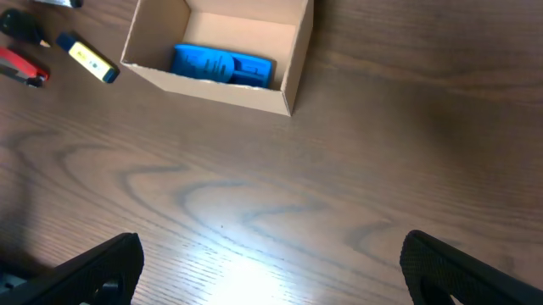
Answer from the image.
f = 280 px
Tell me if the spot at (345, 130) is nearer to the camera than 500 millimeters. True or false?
true
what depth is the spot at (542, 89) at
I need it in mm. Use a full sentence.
The distance from the camera to the spot at (542, 89) is 334 millimeters.
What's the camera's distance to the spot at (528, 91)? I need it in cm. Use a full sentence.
Relative to the camera, the spot at (528, 91) sits at a depth of 33.6 centimeters.
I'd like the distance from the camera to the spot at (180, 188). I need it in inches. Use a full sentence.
The spot at (180, 188) has a depth from the camera of 15.1 inches.
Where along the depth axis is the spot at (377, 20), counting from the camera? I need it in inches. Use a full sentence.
The camera is separated from the spot at (377, 20) by 14.7 inches.
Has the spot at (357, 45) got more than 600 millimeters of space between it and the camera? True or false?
false
